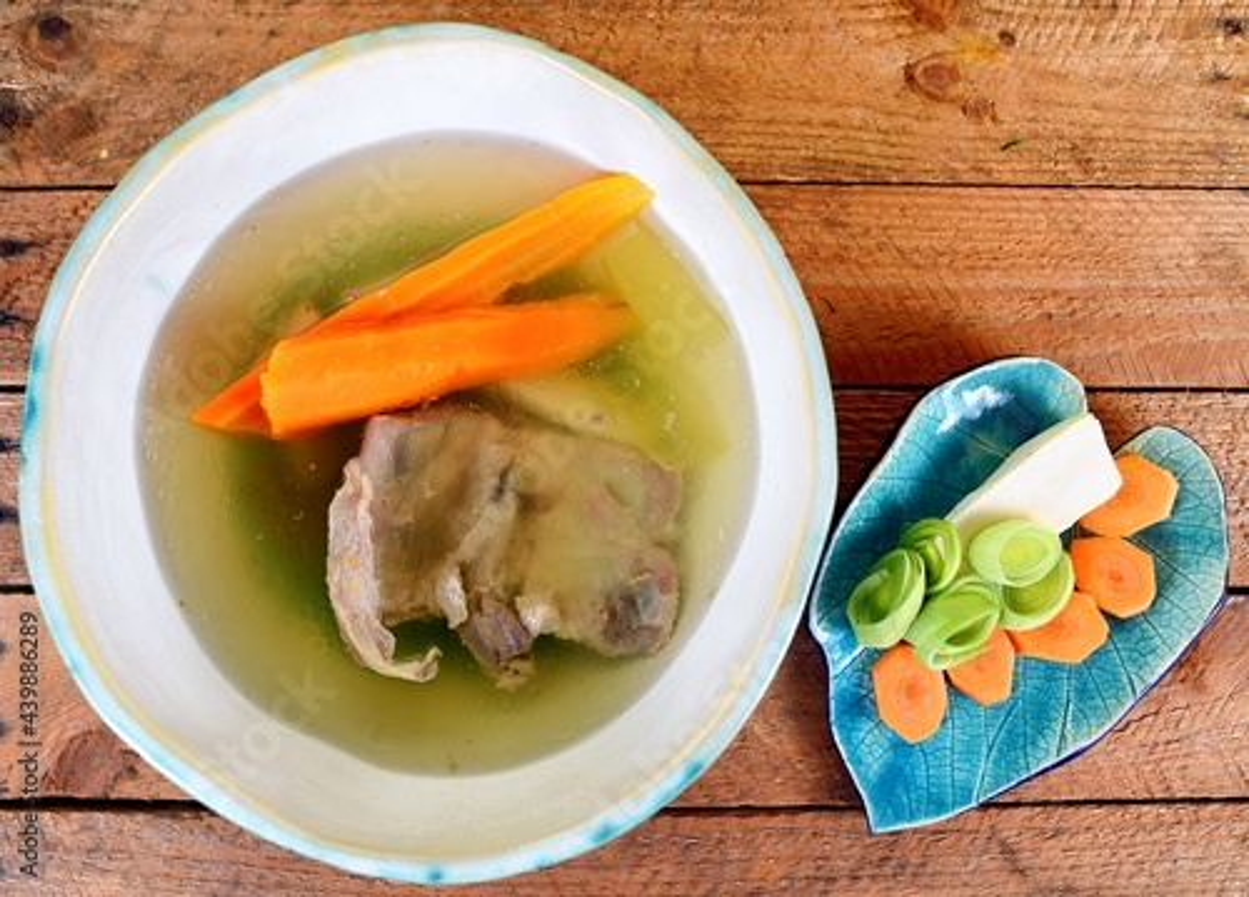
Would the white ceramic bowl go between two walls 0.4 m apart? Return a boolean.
true
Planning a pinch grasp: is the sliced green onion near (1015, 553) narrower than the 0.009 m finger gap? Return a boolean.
false
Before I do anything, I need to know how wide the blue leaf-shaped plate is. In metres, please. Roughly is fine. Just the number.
0.12
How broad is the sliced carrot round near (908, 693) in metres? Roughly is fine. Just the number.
0.02
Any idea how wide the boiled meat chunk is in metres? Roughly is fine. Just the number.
0.10
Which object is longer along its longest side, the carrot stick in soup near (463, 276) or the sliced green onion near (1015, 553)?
carrot stick in soup
